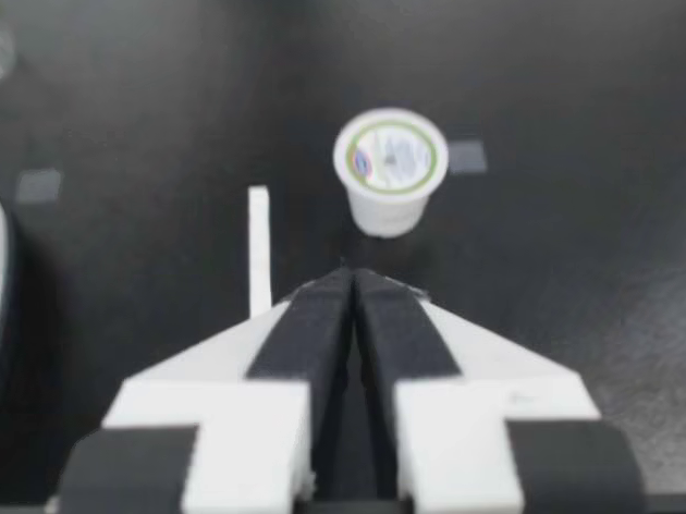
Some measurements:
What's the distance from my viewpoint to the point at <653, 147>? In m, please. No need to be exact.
0.32m, roughly.

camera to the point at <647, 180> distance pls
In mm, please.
Somewhere near 308mm.

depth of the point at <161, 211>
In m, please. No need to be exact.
Looks like 0.31m.

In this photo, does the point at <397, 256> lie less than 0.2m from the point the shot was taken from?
no

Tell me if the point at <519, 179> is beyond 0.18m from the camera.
yes

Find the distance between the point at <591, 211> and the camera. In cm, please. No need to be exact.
Somewhere near 30cm.

